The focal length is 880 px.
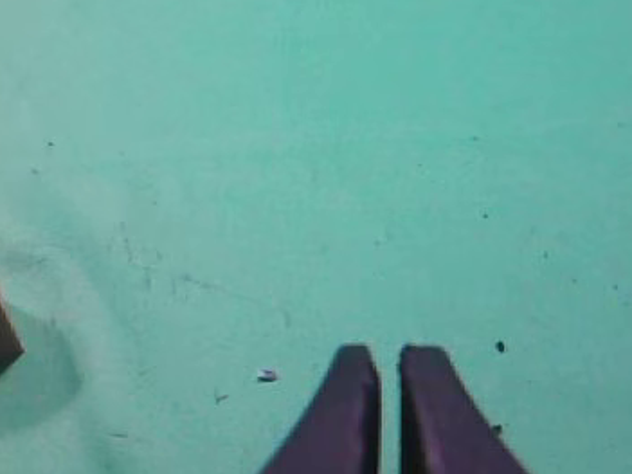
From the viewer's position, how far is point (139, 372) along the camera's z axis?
303 millimetres

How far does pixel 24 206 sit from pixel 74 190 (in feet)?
0.067

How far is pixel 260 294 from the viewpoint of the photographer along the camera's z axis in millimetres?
322

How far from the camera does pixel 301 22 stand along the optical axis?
0.476 meters

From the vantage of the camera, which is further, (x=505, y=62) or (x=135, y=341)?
(x=505, y=62)

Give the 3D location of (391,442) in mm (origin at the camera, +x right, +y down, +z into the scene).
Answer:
(22, 58, 256)

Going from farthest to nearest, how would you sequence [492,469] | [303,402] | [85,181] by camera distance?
[85,181] → [303,402] → [492,469]

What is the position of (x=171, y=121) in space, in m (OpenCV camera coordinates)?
(-0.067, -0.054, 0.415)

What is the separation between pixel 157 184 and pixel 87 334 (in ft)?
0.274

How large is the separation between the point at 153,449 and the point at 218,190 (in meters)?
0.125

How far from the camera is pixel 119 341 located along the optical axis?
1.030 feet

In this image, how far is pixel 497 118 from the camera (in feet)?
1.267

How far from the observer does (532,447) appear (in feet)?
0.855

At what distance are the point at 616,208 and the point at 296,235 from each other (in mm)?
124

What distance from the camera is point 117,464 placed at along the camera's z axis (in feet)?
0.907

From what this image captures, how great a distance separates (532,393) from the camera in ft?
0.902

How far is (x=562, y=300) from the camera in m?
0.301

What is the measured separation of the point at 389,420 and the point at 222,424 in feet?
0.177

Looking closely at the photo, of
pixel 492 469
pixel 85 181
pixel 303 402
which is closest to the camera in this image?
pixel 492 469

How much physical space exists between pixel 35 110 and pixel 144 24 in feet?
0.298

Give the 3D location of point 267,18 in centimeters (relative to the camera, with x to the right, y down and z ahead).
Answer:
(-2.7, -12.0, 48.2)

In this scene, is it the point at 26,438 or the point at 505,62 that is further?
the point at 505,62

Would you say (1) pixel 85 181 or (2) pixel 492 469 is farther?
(1) pixel 85 181
